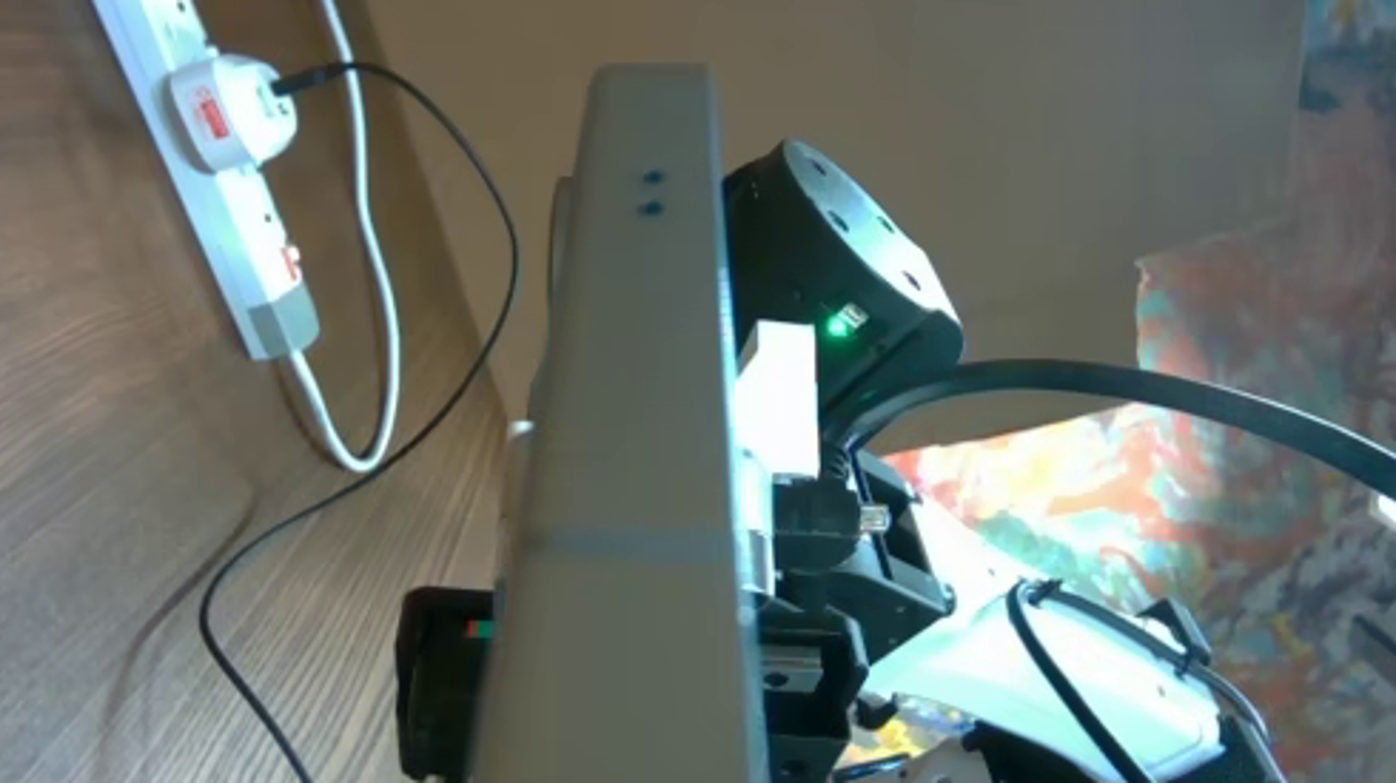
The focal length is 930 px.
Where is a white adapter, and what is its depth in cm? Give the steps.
Position in the image: (223, 129)
Endpoints: (170, 171), (295, 116)
Size in pixels = √((295 − 170)² + (171 − 116)²) = 137 px
Actual size ≈ 6.7 cm
Depth = focal length × actual size ÷ size in pixels = 930 × 6.7 ÷ 137 = 45.5 cm
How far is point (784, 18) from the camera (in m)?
0.793
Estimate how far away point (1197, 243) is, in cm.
86.3
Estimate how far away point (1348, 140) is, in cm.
200.5
